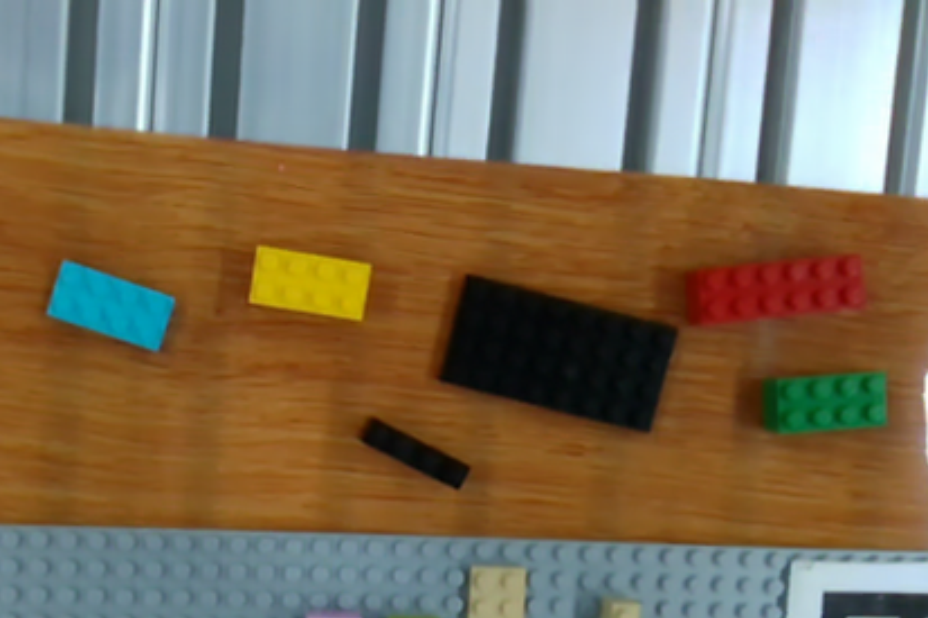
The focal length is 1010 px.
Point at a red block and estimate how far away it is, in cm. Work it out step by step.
Pixel: (810, 284)
Edges: (688, 299), (861, 281)
Span in the image = sqrt((861 - 688)^2 + (299 - 281)^2) = 174 px
True span: about 5.0 cm
Depth = focal length * true span / span in the image = 1010 * 5.0 / 174 = 29.0 cm
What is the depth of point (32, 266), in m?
0.285
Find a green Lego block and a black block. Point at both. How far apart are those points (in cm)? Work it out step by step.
Green Lego block: at (810, 403), depth: about 29.3 cm
Black block: at (551, 351), depth: about 29.1 cm
Difference in the image plane: about 7.6 cm
Depth difference = 29.3 - 29.1 = 0.2 cm
Straight-line distance = sqrt(difference in the image plane^2 + depth difference^2) = sqrt(7.6^2 + 0.2^2) = 7.6 cm
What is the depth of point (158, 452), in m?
0.291
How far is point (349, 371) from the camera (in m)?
0.293
